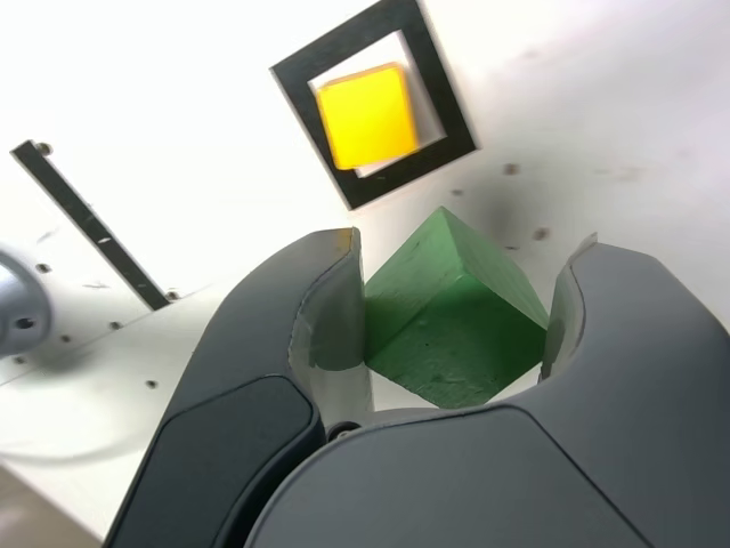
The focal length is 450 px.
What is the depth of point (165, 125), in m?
0.294
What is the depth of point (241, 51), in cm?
27.1
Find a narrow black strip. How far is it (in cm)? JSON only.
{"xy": [41, 170], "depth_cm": 31.2}
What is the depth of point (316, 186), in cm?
31.1
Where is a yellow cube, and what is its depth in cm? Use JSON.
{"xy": [363, 105], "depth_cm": 24.6}
